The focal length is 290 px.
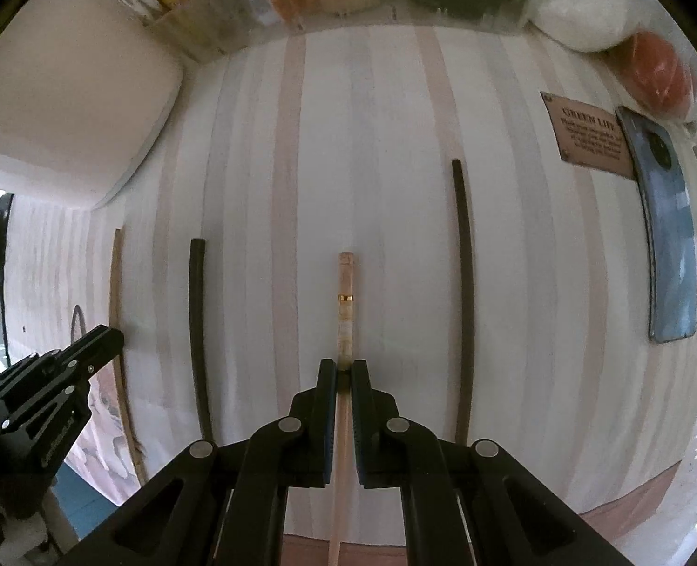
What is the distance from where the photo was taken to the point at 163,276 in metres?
0.170

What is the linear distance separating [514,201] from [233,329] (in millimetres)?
181

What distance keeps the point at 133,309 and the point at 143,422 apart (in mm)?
100

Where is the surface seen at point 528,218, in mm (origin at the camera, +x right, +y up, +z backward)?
(101, 37, -137)

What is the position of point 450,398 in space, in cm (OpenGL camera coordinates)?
(5.6, -6.2, -14.1)

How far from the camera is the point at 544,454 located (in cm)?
13.1

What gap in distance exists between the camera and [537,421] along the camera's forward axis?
0.134m

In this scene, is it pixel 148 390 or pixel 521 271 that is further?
pixel 148 390

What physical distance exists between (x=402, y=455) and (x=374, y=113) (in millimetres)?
169

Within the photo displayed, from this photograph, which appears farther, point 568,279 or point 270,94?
point 270,94

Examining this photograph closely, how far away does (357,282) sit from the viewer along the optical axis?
0.148 metres

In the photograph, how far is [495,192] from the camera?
0.459ft

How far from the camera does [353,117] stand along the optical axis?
152 millimetres

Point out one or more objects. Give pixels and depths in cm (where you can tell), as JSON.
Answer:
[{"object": "thick dark chopstick", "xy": [198, 332], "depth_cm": 16.5}, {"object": "gold band", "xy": [346, 298]}, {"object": "brown label plaque", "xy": [587, 133]}, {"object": "phone", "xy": [666, 239]}]

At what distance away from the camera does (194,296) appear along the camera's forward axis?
0.163 meters

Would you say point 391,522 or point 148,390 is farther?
point 148,390

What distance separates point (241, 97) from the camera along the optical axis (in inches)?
6.45

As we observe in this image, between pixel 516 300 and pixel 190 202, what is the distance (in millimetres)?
210
